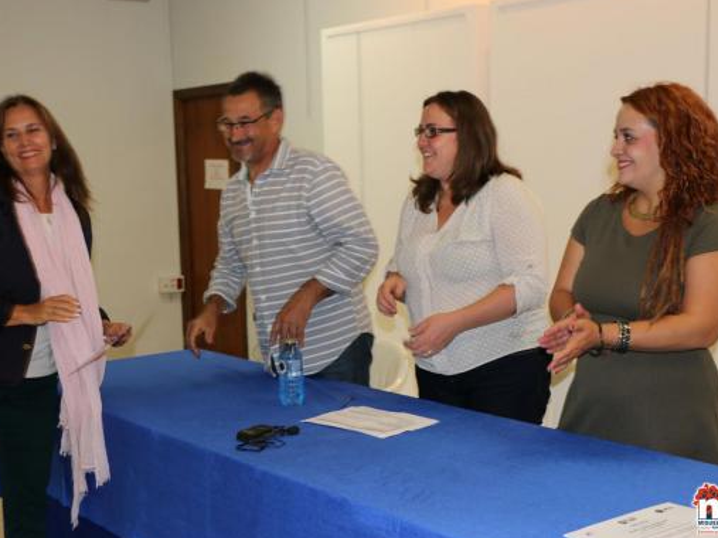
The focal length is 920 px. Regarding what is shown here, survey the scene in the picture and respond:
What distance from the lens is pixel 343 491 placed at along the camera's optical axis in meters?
1.67

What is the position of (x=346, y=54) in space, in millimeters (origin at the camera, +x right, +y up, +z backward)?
(-59, 992, -4255)

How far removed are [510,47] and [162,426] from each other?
6.96 feet

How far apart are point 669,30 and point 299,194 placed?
1415 mm

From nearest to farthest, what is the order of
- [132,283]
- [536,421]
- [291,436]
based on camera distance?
[291,436] → [536,421] → [132,283]

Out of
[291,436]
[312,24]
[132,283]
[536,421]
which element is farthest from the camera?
[132,283]

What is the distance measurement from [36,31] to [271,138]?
3.88 meters

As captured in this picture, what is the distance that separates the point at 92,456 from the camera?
2.33 m

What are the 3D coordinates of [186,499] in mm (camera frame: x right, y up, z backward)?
(-388, -517, -2056)

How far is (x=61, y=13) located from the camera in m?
6.03

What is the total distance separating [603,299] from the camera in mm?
2088

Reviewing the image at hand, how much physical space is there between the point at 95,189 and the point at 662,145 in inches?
196

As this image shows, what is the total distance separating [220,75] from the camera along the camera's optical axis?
6.14m

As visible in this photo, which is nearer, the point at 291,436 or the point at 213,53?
the point at 291,436

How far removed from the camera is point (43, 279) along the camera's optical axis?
8.01 ft

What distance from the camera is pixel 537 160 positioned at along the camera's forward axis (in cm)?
352

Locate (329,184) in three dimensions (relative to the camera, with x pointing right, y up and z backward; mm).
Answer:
(-86, 242, -2644)

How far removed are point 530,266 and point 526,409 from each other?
38cm

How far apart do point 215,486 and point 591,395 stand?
0.86 m

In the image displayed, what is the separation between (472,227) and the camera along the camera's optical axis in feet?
7.83

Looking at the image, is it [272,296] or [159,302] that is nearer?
[272,296]

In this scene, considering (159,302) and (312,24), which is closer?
(312,24)

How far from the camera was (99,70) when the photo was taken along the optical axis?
20.4 ft
